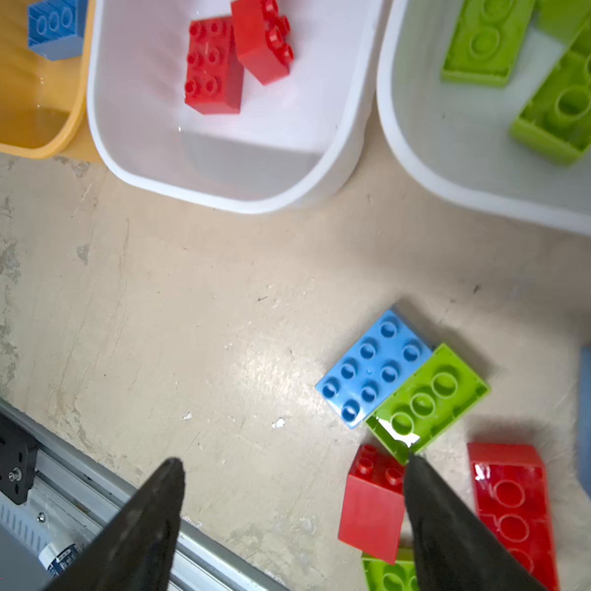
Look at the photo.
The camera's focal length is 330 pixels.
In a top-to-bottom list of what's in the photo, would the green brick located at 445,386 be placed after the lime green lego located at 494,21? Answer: yes
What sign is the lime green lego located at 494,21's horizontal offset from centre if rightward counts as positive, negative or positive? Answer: positive
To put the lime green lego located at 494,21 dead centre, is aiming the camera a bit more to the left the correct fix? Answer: no
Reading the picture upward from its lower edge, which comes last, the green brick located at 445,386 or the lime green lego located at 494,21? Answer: the lime green lego
